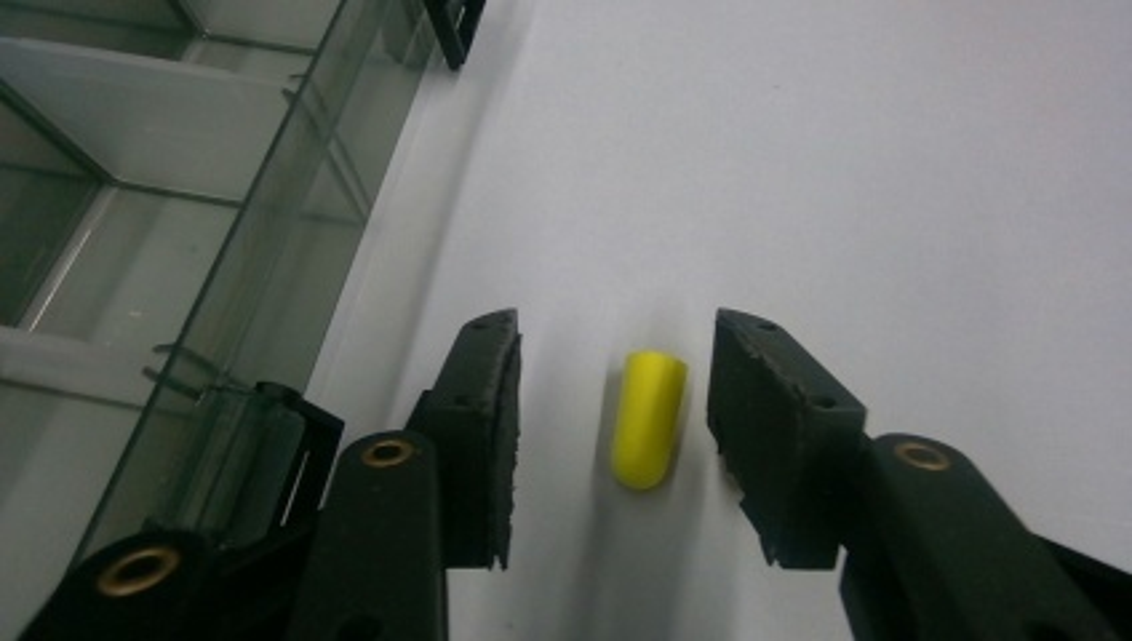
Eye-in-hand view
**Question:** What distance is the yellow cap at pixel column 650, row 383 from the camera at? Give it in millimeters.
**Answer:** 111 mm

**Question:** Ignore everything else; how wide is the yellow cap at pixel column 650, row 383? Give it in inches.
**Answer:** 0.4 in

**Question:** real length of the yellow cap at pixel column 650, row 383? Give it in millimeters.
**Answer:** 26 mm

